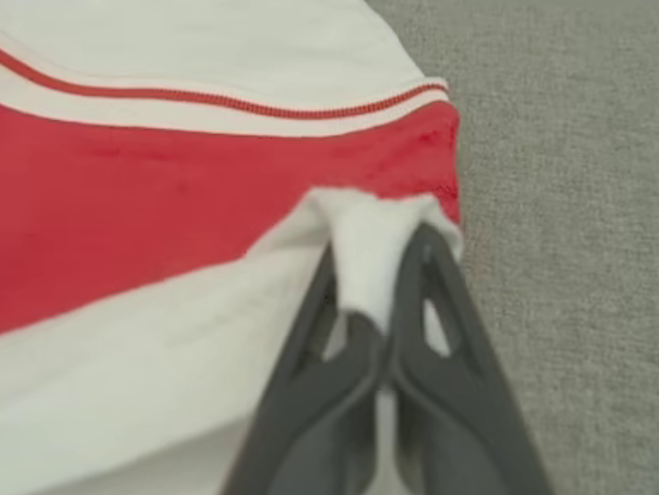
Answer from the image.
[INFO] larger camera distance point x=584, y=406 or point x=486, y=225: Point x=486, y=225.
[INFO] measured depth of point x=463, y=161: 20.3 centimeters.
[INFO] point x=175, y=134 or point x=658, y=465 farther away: Point x=175, y=134.
[INFO] point x=526, y=244 depth: 18.4 centimeters.
[INFO] point x=599, y=165 camera depth: 20.3 centimeters.
